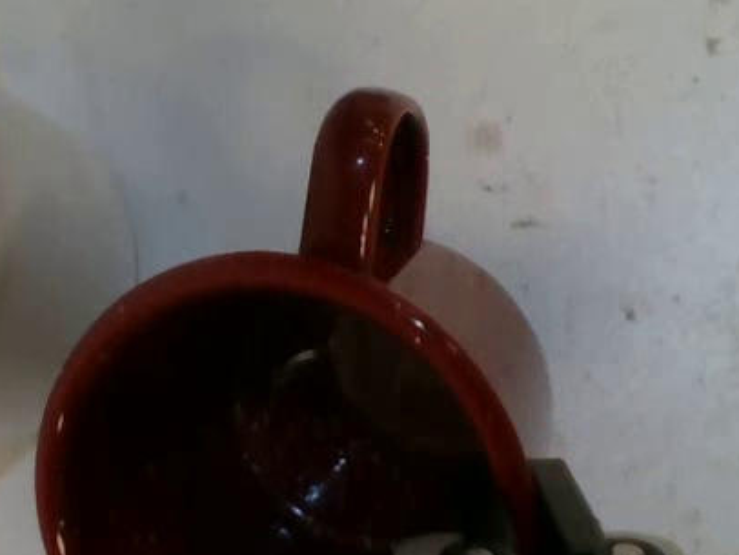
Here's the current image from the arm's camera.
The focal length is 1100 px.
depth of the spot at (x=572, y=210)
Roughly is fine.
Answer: Approx. 295 mm
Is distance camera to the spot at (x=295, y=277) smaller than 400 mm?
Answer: Yes
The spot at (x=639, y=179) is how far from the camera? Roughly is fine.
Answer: Approx. 293 mm
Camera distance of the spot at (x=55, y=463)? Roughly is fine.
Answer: Approx. 191 mm
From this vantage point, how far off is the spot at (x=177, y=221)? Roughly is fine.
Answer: Approx. 315 mm
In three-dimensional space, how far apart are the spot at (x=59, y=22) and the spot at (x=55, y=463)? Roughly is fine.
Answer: Approx. 181 mm
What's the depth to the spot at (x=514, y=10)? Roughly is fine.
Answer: Approx. 305 mm
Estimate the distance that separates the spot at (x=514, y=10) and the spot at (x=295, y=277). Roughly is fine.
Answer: Approx. 162 mm
